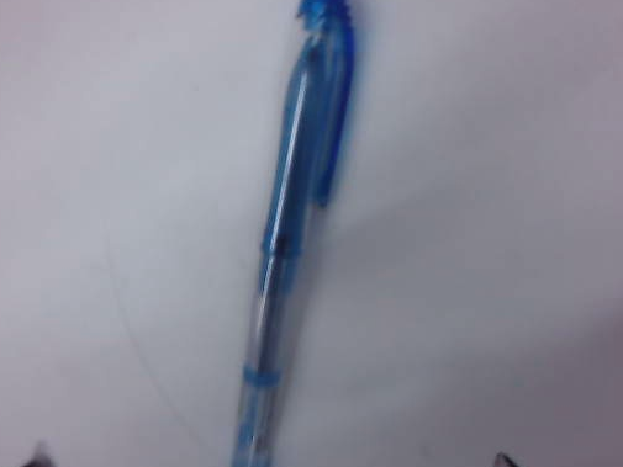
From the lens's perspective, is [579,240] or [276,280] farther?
[276,280]

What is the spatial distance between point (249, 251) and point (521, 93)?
82mm

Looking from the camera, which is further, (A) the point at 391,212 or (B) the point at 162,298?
(B) the point at 162,298

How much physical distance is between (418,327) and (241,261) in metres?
0.05

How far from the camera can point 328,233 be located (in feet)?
0.50

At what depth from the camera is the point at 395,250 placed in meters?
0.15

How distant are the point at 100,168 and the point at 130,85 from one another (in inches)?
1.06

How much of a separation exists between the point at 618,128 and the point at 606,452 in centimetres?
8.3

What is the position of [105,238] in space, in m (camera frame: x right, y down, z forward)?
(-0.064, 0.002, 0.176)

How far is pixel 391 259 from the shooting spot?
0.15 m

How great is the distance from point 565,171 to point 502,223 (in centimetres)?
1.8

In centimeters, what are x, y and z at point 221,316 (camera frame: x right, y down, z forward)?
(-2.7, 2.5, 17.0)

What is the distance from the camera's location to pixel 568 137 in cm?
12.8

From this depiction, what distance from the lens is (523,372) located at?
5.69 inches

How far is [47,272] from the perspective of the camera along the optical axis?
0.614 feet

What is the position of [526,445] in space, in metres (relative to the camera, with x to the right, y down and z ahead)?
(0.058, 0.057, 0.149)

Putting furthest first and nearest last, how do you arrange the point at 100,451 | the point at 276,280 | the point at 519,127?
the point at 100,451 → the point at 276,280 → the point at 519,127

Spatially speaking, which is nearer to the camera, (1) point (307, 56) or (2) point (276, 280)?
(1) point (307, 56)

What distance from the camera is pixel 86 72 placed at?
0.535ft

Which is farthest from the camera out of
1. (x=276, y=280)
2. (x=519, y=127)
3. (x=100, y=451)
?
(x=100, y=451)

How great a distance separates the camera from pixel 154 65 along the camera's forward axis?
156 millimetres

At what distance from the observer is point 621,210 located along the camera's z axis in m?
0.13

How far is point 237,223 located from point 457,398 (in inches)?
3.07
